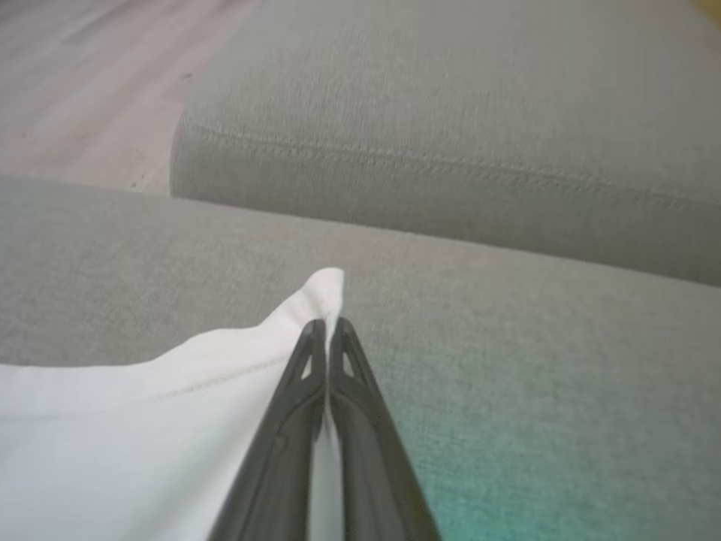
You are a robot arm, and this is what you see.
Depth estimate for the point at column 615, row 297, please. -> roughly 169mm
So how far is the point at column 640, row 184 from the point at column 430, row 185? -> roughly 144mm
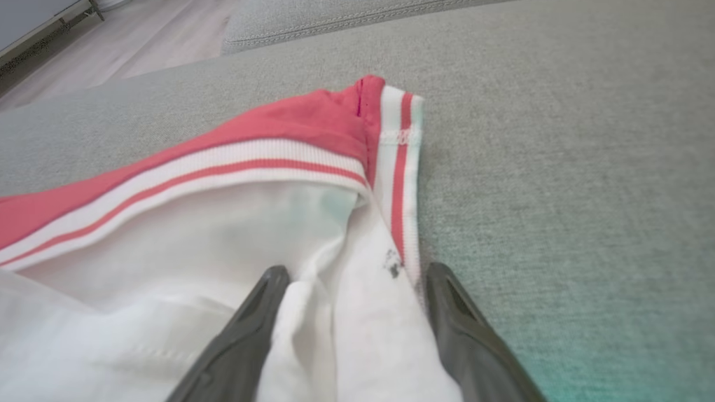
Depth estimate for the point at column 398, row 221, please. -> roughly 107mm
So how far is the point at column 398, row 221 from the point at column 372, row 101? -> roughly 49mm
